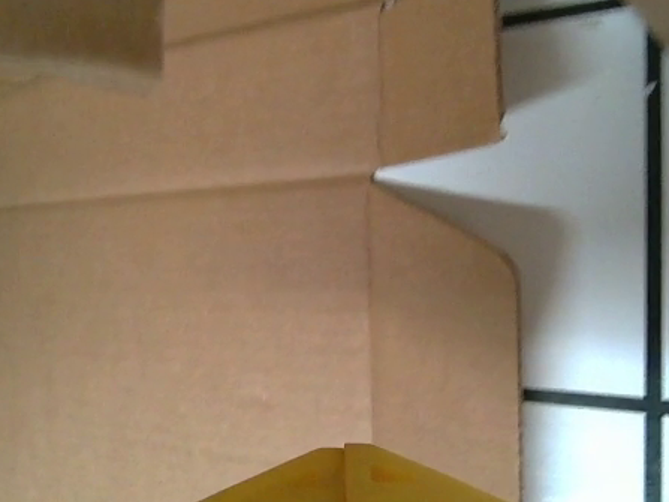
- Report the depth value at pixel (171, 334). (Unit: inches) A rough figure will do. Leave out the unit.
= 8
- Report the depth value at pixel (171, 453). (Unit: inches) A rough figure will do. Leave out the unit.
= 8
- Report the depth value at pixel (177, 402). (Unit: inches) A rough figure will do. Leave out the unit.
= 8
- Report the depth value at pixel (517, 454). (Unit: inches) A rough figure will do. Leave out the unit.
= 6
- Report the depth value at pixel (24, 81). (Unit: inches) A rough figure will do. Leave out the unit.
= 9
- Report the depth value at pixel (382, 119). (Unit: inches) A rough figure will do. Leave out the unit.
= 7
